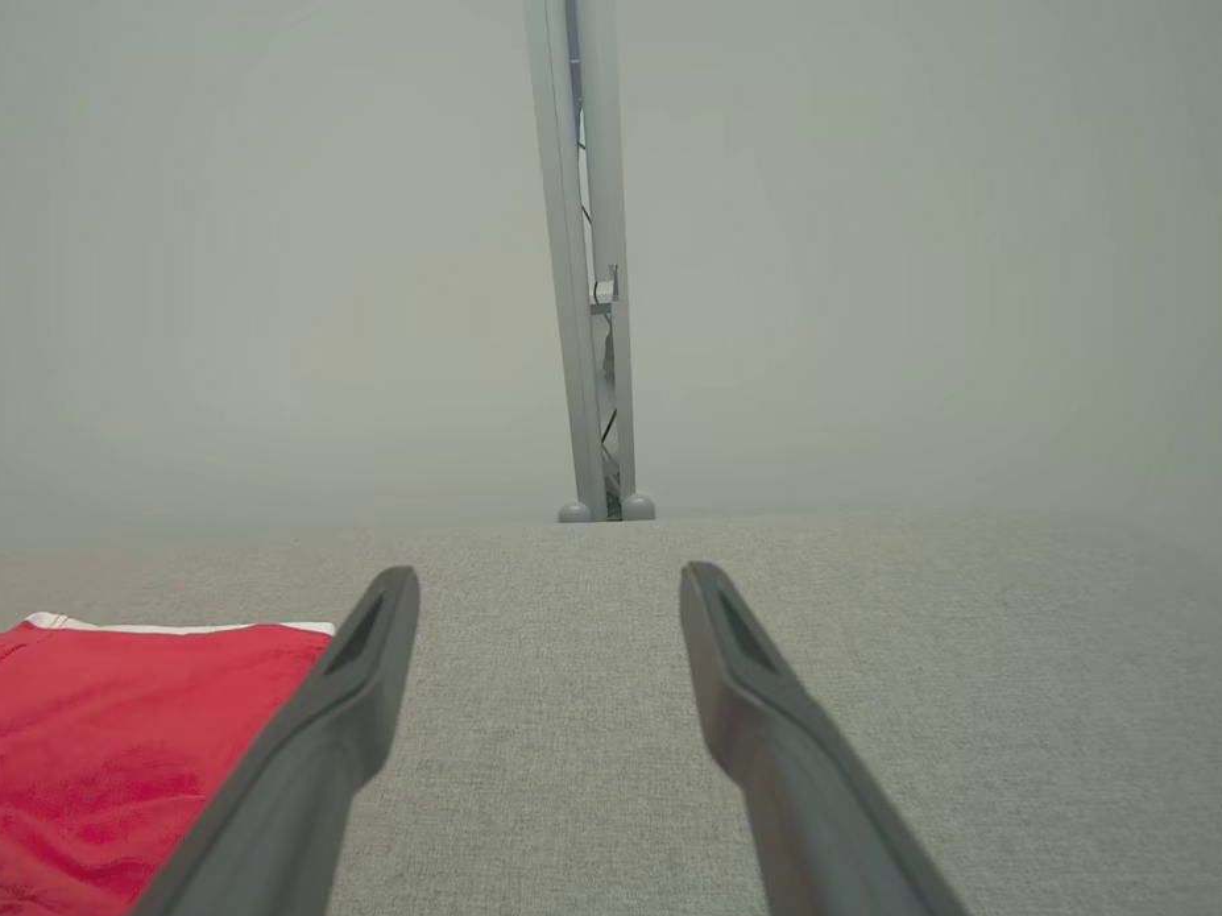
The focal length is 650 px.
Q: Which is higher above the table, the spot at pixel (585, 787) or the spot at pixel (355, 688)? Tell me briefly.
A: The spot at pixel (355, 688) is higher.
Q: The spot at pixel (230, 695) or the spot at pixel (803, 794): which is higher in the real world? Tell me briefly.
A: It's the spot at pixel (803, 794).
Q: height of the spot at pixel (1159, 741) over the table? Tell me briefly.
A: Its height is 0.0in.
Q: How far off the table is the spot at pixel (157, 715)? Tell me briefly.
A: It's 1.6in up.
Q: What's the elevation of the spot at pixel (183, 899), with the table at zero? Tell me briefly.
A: It's 6.4in up.
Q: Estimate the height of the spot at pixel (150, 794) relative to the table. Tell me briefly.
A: It's 1.2in up.
